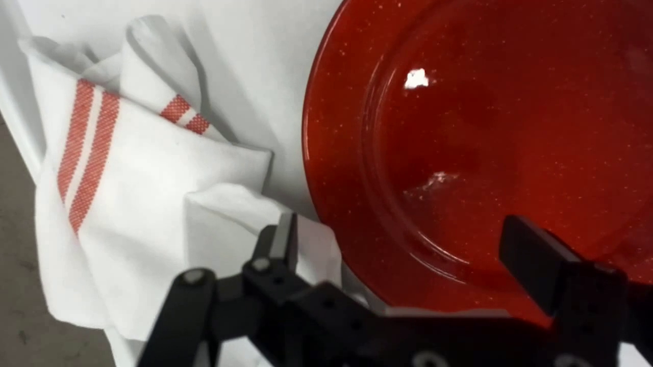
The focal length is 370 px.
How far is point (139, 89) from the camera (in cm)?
20.8
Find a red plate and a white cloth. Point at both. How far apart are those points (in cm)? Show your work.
Red plate: at (479, 102), depth ≈ 21.9 cm
White cloth: at (153, 208), depth ≈ 22.6 cm
Gap across the image ≈ 20.4 cm
Depth gap = 22.6 - 21.9 = 0.7 cm
Total distance = √(gap across the image² + depth gap²) = √(20.4² + 0.7²) = 20.4 cm
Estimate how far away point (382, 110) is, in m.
0.225
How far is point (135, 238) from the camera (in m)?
0.234
